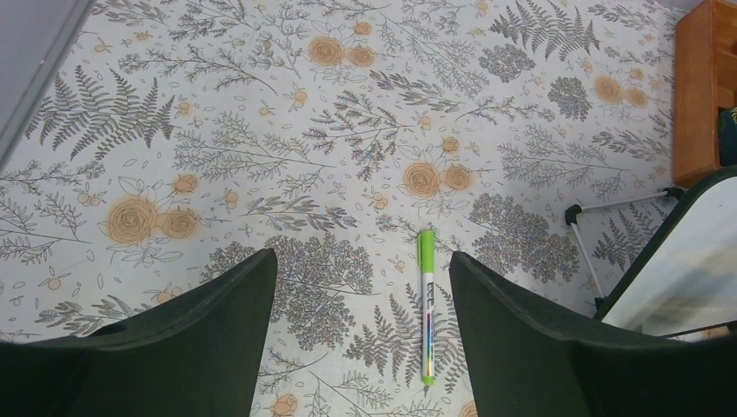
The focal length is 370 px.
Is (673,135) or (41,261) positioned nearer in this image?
(41,261)

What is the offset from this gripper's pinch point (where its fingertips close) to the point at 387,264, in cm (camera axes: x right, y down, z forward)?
(1.8, 3.2, 21.3)

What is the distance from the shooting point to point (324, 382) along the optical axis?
32.4 centimetres

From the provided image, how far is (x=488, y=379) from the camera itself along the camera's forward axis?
0.104 meters

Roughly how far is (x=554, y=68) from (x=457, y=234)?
26.3 centimetres

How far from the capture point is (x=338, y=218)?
14.47 inches

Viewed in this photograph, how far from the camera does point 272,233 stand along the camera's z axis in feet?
1.158

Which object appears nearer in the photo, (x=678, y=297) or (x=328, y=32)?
(x=678, y=297)

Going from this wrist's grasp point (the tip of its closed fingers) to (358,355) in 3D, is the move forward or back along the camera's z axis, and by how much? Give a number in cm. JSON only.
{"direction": "forward", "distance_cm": 18.6}

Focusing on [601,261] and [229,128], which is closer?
[229,128]

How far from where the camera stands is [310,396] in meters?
0.320

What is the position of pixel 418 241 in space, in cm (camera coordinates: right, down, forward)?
(4.8, 2.9, 37.4)

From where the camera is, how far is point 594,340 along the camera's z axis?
6.5cm

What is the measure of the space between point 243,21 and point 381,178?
235 mm

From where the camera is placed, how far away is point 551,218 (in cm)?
40.7

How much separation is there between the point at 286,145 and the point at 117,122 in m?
0.162

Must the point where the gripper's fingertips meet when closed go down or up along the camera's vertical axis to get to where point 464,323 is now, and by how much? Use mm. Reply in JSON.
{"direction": "down", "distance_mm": 20}

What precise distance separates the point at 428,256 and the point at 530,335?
0.285 metres

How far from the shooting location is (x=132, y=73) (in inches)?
14.75

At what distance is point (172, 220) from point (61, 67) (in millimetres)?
196

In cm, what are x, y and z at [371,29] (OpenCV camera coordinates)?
(0.1, -21.6, 43.8)

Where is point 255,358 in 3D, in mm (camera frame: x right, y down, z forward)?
(-38, 48, 123)

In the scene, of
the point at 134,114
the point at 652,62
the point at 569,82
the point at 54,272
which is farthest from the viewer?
the point at 652,62

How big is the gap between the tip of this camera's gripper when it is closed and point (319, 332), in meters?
0.211

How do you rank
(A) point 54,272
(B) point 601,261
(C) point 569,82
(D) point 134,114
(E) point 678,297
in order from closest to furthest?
(E) point 678,297 < (A) point 54,272 < (D) point 134,114 < (B) point 601,261 < (C) point 569,82

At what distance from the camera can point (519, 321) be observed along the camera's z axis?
0.083 metres

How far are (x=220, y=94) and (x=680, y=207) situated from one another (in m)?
0.398
